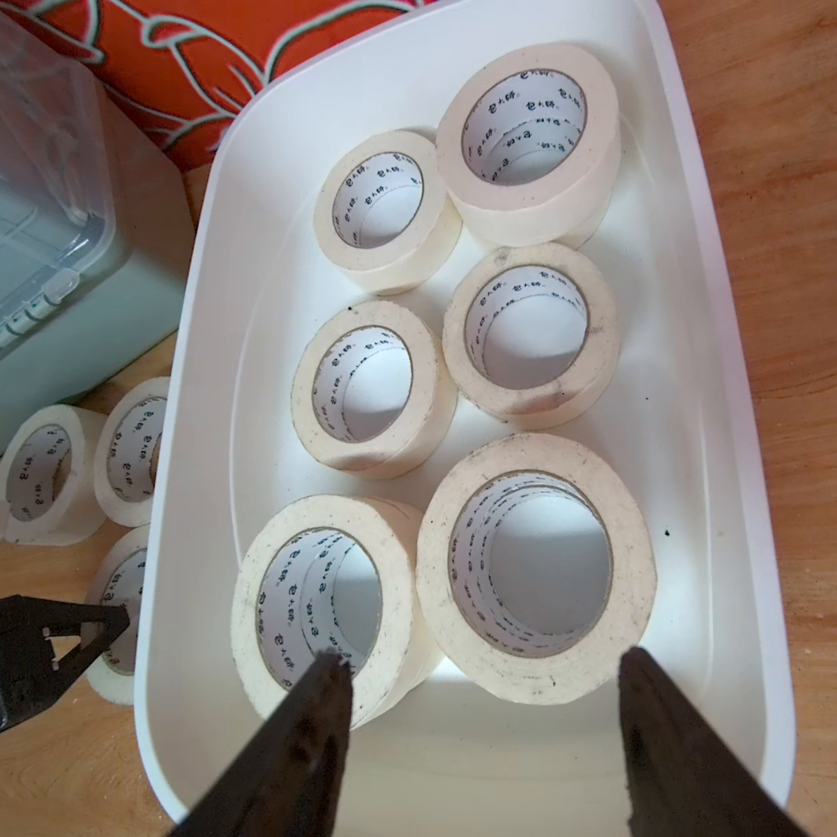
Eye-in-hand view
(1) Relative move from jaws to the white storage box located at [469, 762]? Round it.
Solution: Left 0.01 metres / down 0.21 metres / forward 0.10 metres
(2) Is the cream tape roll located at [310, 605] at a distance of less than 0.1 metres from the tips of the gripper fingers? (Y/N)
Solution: N
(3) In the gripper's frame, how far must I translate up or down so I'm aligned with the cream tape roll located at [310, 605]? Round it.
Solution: Down 0.16 metres
